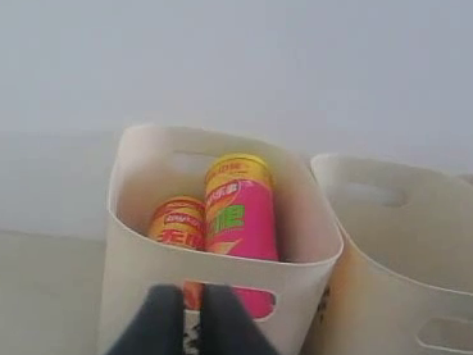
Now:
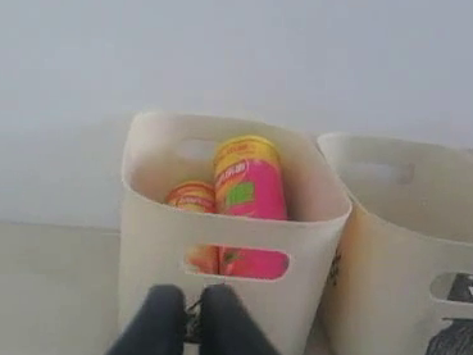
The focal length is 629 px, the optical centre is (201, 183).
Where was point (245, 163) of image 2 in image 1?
[237, 184]
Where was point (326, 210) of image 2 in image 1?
[316, 248]
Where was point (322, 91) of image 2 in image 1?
[319, 111]
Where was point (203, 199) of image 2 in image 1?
[192, 217]
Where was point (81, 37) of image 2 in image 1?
[73, 46]
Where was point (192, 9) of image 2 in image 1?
[190, 22]
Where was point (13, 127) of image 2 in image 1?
out of view
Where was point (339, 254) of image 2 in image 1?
[327, 291]
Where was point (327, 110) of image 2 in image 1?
[323, 131]
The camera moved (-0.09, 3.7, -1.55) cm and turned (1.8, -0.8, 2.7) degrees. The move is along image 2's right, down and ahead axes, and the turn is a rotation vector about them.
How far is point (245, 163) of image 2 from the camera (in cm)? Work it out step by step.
Match in image 1: (237, 184)
Lens distortion: small
Without the rotation = (237, 184) rotated by (-1.8, 0.8, -2.7) degrees = (246, 202)
Parallax in y = 202 - 163 = 39 px
Pixels from centre = 202 - 183 = 19 px
Depth = (focal length * move down - pixels from centre * move ahead) / parallax = (629 * 3.7 - 19 * (-1.55)) / 39 = (2327.3 - (-29.45)) / 39 = 2356.75 / 39 = 60.4 cm
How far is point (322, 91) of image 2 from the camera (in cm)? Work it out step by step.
Match in image 1: (319, 111)
Lens distortion: small
Without the rotation = (319, 111) rotated by (-1.8, 0.8, -2.7) degrees = (325, 125)
Parallax in y = 125 - 91 = 34 px
Pixels from centre = 125 - 183 = -58 px
Depth = (focal length * move down - pixels from centre * move ahead) / parallax = (629 * 3.7 - (-58) * (-1.55)) / 34 = (2327.3 - 89.9) / 34 = 2237.4 / 34 = 65.8 cm
